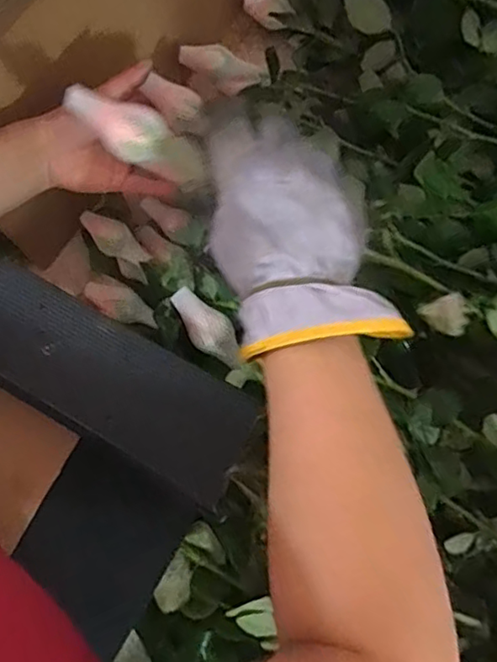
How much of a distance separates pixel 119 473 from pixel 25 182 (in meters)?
0.241

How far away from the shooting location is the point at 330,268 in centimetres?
37.0

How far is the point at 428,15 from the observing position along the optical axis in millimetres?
637

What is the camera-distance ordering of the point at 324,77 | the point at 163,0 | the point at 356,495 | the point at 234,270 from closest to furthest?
the point at 356,495
the point at 234,270
the point at 163,0
the point at 324,77

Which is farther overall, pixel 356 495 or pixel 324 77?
pixel 324 77

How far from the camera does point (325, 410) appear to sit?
33.0 cm

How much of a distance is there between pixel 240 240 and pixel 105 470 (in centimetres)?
19.5

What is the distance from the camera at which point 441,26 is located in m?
0.642

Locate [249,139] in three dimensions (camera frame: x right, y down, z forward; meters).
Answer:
(-0.002, -0.131, 0.389)

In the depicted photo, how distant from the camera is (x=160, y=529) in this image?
41.7 centimetres

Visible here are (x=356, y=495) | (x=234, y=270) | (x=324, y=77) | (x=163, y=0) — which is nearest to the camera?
(x=356, y=495)

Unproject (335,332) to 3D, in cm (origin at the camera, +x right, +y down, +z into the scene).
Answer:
(4.5, -0.1, 33.5)

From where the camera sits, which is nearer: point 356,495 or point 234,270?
point 356,495

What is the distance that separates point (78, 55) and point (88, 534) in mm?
442

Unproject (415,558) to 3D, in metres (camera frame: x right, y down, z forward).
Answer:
(0.073, 0.104, 0.301)

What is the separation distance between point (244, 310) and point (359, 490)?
120mm

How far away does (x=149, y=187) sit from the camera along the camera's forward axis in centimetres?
50.9

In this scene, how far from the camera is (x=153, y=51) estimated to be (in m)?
0.625

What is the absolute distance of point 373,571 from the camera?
11.46 inches

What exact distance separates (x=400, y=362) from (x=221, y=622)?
10.85 inches

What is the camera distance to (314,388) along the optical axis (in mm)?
337

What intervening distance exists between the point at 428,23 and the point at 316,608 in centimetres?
60.1
